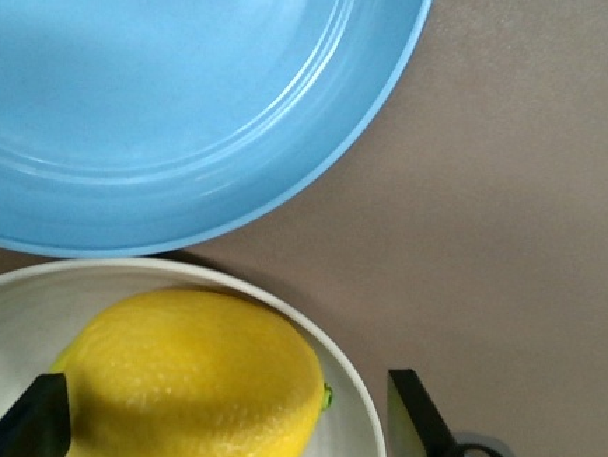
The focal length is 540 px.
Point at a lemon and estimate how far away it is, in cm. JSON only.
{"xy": [198, 389], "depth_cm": 15.0}
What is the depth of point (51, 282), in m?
0.170
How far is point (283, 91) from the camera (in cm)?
17.2
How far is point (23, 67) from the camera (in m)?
0.164
